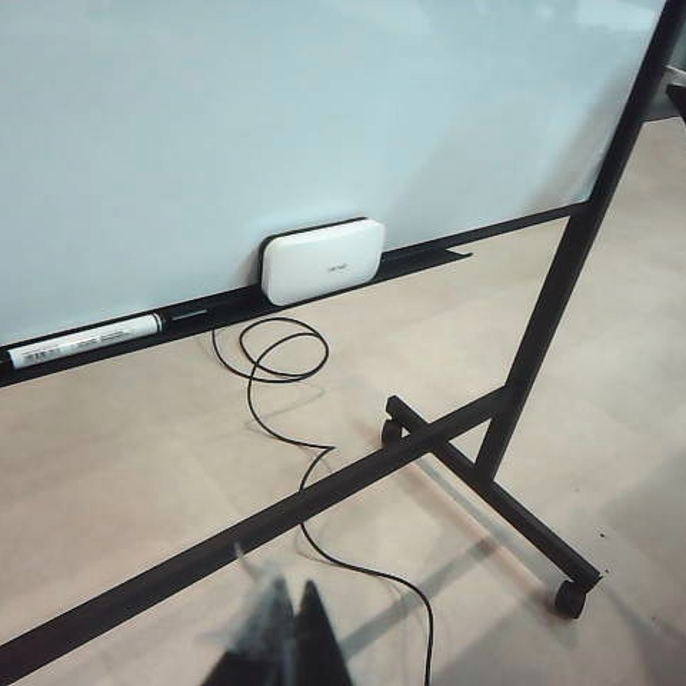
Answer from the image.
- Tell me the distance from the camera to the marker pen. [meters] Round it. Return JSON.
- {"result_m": 0.48}
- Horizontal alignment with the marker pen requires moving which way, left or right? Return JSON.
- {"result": "left"}
